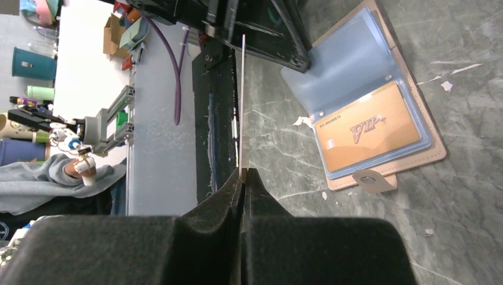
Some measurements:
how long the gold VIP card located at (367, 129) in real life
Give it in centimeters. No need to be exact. Around 9 centimeters.
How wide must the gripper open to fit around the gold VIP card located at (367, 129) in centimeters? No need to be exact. Around 5 centimeters.
